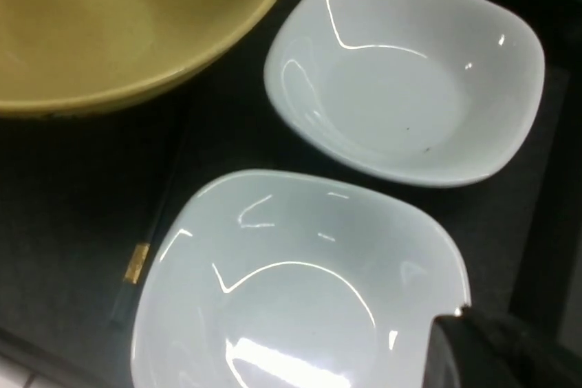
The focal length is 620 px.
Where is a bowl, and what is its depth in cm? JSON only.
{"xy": [406, 65], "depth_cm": 33.9}
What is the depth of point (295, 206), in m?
0.272
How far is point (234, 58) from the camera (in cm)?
34.1
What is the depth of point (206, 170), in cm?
30.9
